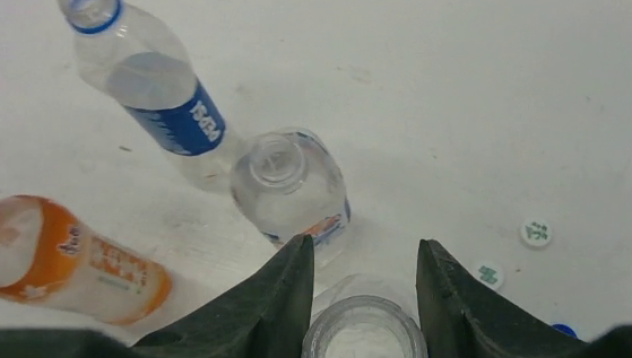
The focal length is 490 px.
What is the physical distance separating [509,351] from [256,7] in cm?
54.4

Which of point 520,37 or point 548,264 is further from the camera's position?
point 520,37

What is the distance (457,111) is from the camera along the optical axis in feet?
1.584

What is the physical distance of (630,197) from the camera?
0.431 metres

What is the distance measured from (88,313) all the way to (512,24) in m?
0.479

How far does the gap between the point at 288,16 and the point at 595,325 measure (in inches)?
17.09

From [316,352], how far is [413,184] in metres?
0.357

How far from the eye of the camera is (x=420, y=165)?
467 mm

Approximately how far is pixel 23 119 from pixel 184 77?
11.16 inches

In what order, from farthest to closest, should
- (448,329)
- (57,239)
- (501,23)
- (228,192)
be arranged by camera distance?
(501,23)
(228,192)
(57,239)
(448,329)

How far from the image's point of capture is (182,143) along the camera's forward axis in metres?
0.405

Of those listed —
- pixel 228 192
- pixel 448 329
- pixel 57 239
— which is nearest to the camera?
pixel 448 329

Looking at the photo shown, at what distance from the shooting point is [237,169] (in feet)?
1.014

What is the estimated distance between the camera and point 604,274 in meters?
0.409

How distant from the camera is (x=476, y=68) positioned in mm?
498

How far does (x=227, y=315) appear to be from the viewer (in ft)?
0.288

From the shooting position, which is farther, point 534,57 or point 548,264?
point 534,57

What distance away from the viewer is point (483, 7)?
52.3 centimetres

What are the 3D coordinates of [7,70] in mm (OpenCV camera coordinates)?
(-324, -115, 558)

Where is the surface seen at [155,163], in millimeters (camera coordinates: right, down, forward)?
(-154, -15, 500)

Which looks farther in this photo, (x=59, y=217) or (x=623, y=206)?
(x=623, y=206)

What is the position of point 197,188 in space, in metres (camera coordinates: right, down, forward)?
(-0.111, 0.009, 0.486)

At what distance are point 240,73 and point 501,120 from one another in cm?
27.3
